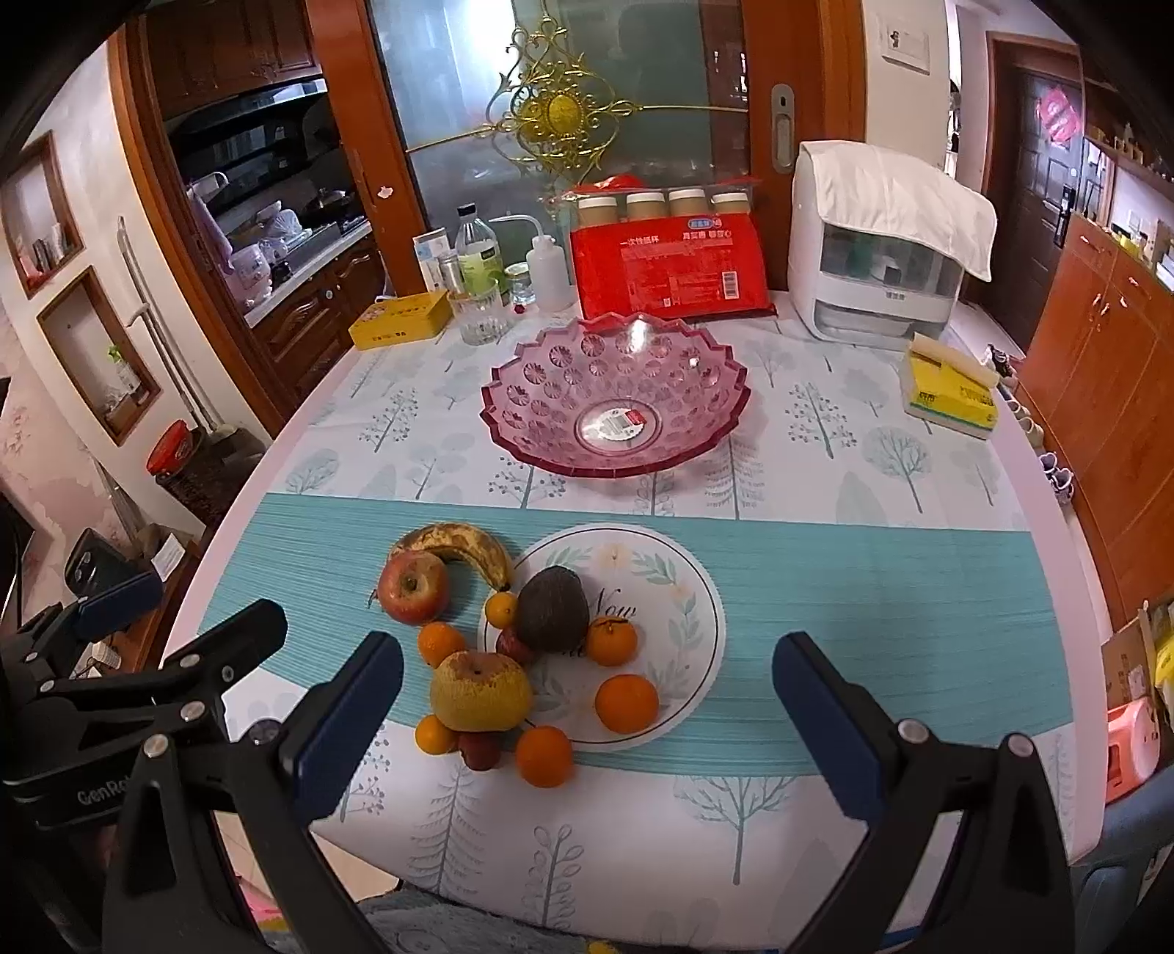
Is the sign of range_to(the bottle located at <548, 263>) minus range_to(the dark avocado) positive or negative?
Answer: Positive.
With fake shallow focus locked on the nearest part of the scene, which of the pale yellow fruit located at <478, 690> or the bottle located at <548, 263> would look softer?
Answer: The bottle.
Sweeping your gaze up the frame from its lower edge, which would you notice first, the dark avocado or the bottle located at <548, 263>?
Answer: The dark avocado.
